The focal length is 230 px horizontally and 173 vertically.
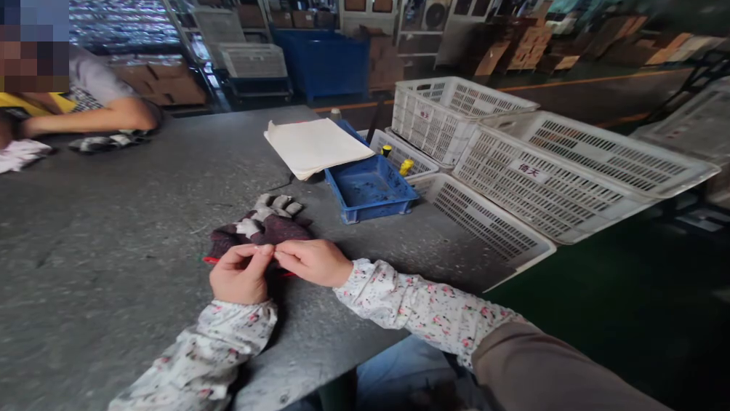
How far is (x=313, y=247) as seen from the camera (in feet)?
0.946

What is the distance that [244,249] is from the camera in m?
0.282

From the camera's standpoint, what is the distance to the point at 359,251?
1.273ft

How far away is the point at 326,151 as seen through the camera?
19.54 inches

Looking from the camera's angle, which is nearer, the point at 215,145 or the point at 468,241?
the point at 468,241

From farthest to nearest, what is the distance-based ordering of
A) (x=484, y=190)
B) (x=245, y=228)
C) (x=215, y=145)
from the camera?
(x=484, y=190)
(x=215, y=145)
(x=245, y=228)

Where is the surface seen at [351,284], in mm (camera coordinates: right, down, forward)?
(-18, 133, 283)

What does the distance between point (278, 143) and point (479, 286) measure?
1.795 feet

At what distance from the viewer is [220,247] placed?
14.20 inches

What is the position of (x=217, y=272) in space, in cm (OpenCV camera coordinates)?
(-17.4, 10.6, 26.7)

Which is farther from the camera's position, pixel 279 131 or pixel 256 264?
pixel 279 131

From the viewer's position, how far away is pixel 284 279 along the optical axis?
335mm

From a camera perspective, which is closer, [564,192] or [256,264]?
[256,264]

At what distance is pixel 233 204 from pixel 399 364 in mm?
502

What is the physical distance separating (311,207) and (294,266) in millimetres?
210

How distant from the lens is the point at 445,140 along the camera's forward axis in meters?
1.045

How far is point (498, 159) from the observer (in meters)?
0.852

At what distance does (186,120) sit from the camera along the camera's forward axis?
0.752m

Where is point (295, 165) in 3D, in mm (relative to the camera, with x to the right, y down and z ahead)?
(-145, -109, 479)

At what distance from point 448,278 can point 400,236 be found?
0.120 meters

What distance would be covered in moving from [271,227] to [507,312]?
354mm

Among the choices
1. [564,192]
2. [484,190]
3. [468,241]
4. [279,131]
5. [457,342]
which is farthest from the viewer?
[484,190]

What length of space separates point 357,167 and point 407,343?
485 millimetres
